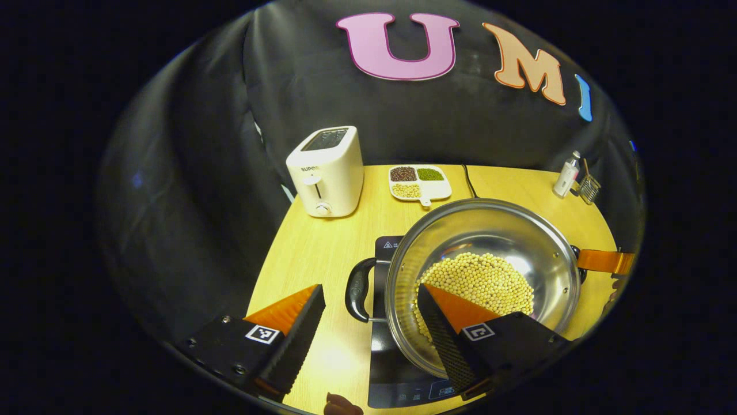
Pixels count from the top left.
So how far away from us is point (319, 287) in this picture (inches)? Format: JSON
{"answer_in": 5.0}
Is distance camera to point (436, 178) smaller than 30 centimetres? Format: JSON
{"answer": false}
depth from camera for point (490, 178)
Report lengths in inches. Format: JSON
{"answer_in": 18.3}
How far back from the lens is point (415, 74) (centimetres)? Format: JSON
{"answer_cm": 32.2}
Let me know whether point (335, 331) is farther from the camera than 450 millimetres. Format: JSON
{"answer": false}
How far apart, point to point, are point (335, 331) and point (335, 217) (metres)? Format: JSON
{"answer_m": 0.270}
